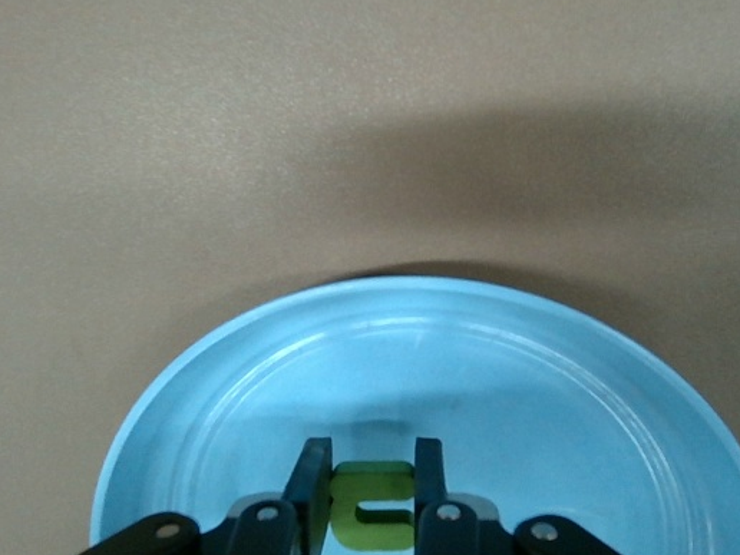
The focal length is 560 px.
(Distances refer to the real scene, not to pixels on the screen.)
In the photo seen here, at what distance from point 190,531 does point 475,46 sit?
0.441 feet

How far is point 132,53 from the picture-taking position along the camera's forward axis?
163 millimetres

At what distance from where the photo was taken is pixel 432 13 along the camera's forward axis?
14.8 centimetres

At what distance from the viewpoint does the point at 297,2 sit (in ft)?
0.500

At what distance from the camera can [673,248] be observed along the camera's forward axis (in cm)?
15.2

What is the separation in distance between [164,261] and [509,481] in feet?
0.419

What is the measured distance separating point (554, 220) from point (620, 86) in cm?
3.9

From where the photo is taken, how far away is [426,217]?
160 mm

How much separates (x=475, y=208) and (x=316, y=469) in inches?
3.26

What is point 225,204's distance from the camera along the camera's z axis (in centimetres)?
16.9

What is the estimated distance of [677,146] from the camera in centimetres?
14.5

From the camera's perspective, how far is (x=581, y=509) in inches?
6.67

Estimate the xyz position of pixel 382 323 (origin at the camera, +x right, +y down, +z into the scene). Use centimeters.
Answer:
(0.4, 1.3, 16.1)

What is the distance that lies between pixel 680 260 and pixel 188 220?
0.145 m

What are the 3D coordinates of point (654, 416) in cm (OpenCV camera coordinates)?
(7.9, 3.9, 14.9)

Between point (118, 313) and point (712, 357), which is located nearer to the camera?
point (712, 357)

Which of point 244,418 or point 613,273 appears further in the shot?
point 244,418

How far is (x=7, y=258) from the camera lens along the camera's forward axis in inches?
7.26

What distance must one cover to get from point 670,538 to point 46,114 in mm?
228

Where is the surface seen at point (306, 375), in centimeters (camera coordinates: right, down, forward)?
(-1.9, 3.0, 17.1)

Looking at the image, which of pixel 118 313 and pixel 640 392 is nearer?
pixel 640 392
